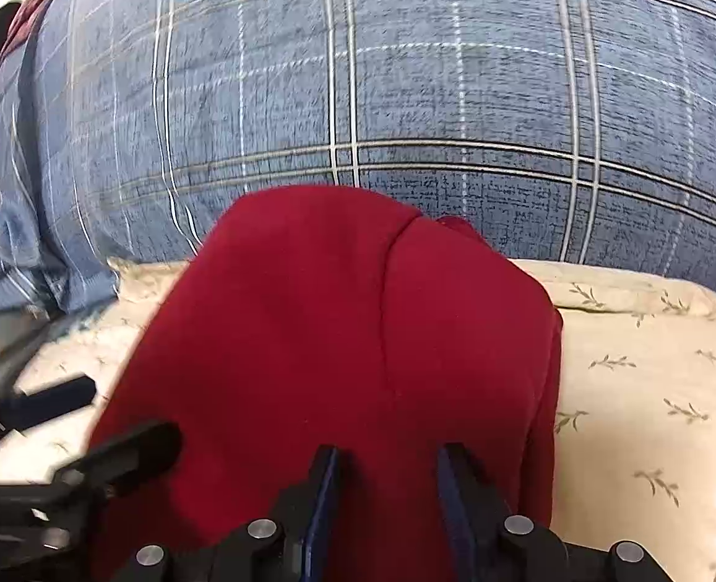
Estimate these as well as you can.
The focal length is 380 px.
Which is farther out, the spot at x=70, y=454 or the spot at x=412, y=358? spot at x=70, y=454
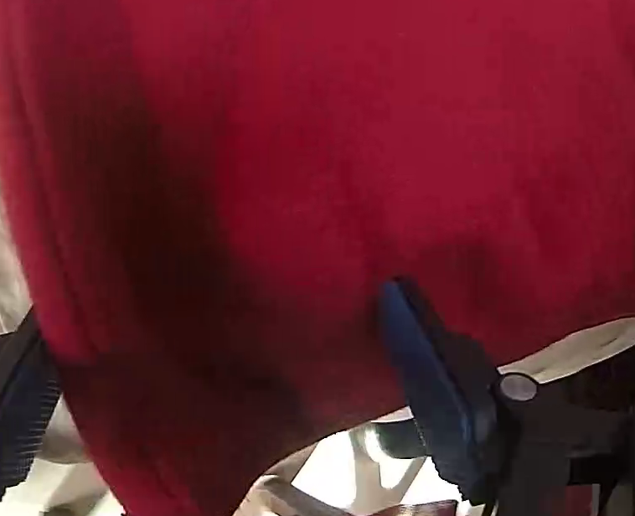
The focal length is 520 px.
Which is farther out, the spot at x=245, y=372 or the spot at x=554, y=234? spot at x=554, y=234
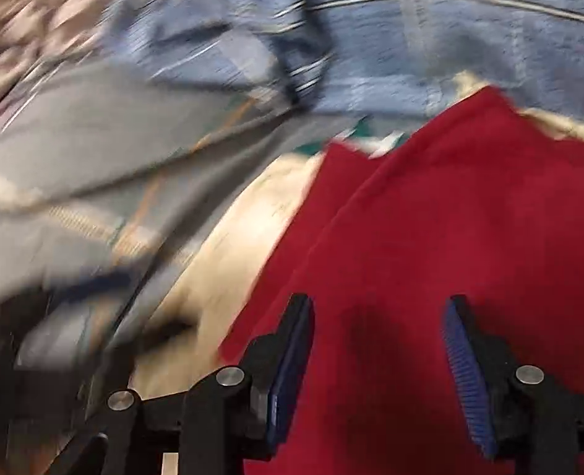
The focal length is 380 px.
Which is farther out, the spot at x=309, y=70 or the spot at x=338, y=339? spot at x=309, y=70
